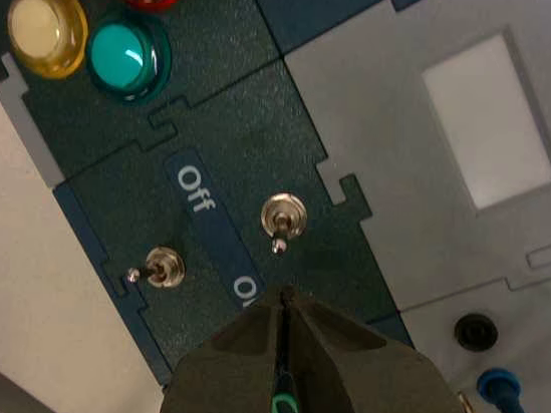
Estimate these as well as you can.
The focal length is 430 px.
Edge to edge, the top switch at pixel 280,219 spans 0.7 inches.
The estimated depth of the twin toggle at pixel 159,270 from the camera is 6.6 inches.
The top switch at pixel 280,219 has a depth from the camera of 6.1 inches.
